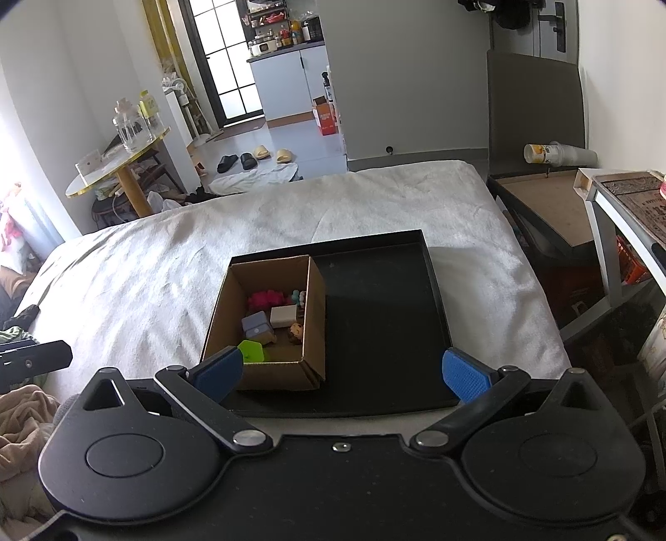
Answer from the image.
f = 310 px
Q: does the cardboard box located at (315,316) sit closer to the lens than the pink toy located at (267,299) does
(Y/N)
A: Y.
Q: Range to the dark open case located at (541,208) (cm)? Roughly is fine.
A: 68cm or so.
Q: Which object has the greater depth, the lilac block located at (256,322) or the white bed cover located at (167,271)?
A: The farther one is the white bed cover.
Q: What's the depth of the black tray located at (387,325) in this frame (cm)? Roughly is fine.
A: The camera is 52cm from the black tray located at (387,325).
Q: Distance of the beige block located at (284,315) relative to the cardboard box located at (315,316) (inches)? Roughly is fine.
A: Around 3in, point to point.
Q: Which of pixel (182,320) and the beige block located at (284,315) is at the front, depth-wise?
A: The beige block located at (284,315) is closer to the camera.
